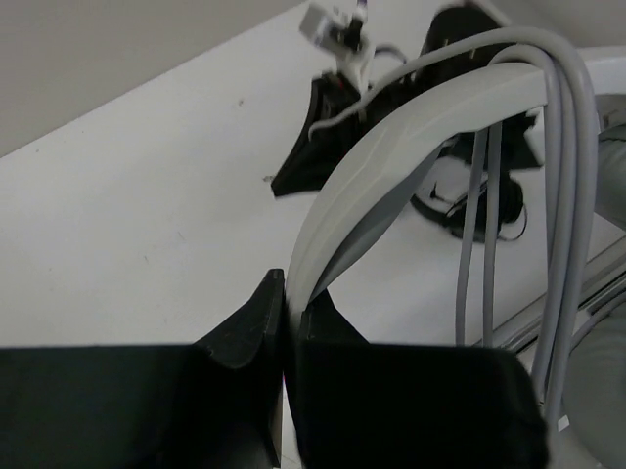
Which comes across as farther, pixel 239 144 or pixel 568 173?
pixel 239 144

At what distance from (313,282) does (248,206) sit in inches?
21.15

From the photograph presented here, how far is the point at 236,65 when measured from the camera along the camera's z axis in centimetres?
72.5

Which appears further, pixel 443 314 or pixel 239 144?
pixel 239 144

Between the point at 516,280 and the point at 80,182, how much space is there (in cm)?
72.7

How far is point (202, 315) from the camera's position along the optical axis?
57.2 cm

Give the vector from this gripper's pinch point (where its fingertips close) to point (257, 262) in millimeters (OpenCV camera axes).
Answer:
(-80, 21, 447)

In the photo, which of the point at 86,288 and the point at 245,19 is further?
the point at 245,19

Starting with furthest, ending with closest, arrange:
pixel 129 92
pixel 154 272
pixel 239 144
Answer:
pixel 129 92, pixel 239 144, pixel 154 272

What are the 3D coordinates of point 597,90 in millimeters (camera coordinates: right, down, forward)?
(74, -38, 99)

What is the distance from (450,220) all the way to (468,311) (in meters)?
0.135

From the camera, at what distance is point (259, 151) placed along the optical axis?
661mm

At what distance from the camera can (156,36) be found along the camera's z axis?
654 mm

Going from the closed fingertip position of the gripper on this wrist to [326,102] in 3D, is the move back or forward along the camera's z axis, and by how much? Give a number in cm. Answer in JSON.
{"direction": "forward", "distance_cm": 19.7}

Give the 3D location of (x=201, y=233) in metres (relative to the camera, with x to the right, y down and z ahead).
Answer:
(-0.180, -0.008, 0.616)

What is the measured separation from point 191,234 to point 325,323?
56.0 cm

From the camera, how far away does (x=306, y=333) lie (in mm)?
87

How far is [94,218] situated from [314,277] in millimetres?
640

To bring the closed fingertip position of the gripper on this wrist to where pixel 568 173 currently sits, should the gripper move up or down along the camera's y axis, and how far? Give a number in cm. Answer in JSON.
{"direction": "up", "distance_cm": 3.3}

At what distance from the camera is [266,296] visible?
0.371ft

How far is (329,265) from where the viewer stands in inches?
4.17

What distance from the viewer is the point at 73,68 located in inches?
24.37

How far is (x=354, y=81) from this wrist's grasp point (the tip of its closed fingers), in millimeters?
246

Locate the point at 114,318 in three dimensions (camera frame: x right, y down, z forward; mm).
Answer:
(-299, 121, 575)

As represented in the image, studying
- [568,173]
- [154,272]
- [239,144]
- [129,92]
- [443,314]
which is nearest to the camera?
[568,173]

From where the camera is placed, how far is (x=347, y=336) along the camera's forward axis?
0.083 metres

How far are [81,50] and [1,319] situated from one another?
1.433 ft
